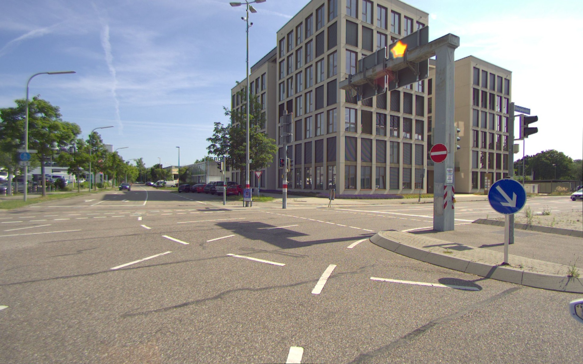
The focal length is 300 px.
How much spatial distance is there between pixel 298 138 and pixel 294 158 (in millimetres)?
3179

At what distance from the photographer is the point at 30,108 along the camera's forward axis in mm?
23141

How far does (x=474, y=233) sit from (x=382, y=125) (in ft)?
115

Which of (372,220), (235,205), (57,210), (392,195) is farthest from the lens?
(392,195)

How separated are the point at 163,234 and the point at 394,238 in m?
5.89

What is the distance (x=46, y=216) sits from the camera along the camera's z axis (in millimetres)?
12170

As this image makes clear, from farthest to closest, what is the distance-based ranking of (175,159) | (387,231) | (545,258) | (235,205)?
(175,159), (235,205), (387,231), (545,258)

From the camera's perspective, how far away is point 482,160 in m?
55.0

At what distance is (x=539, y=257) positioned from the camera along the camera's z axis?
5373 mm

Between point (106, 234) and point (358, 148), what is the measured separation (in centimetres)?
3393

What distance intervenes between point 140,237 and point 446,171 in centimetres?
900

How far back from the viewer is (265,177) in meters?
54.8

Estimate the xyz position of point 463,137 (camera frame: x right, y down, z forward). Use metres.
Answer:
(29.75, -7.87, 52.42)

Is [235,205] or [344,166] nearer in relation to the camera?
[235,205]

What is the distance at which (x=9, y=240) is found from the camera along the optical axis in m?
7.17

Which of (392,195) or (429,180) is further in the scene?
(429,180)

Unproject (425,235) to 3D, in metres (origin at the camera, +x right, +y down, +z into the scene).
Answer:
(3.21, 1.20, 7.26)

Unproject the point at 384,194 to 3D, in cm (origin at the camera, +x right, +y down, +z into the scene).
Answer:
(1078, 115, 3554)

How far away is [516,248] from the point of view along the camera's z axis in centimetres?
684

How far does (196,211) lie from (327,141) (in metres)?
27.0

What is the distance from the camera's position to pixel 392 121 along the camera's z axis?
1662 inches

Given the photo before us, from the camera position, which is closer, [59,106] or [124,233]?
[124,233]

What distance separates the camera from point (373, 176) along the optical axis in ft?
132
